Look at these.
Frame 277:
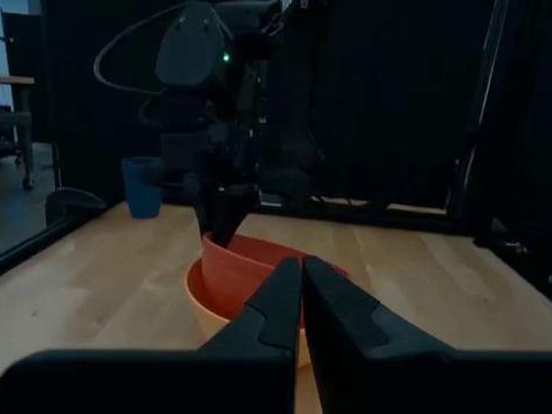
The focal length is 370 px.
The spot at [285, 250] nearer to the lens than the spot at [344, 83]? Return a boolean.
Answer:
true
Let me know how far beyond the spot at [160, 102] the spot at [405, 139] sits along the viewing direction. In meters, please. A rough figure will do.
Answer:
0.83 m
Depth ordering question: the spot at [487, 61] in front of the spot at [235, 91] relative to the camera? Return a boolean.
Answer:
false
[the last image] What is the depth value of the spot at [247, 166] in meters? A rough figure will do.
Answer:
0.39 m
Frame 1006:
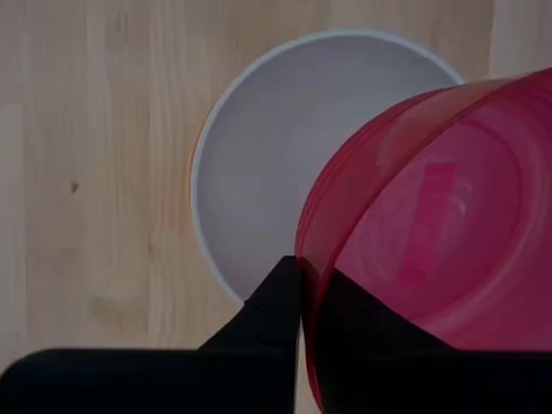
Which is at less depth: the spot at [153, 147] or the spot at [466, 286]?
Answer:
the spot at [466, 286]
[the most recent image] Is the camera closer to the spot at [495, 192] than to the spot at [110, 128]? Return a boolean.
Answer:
true
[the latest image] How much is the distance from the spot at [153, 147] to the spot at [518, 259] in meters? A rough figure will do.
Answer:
0.24 m
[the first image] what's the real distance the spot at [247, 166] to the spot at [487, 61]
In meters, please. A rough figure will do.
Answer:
1.05 m
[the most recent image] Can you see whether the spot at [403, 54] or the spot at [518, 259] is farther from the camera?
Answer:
the spot at [403, 54]
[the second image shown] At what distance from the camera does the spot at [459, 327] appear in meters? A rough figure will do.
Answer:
0.15 m
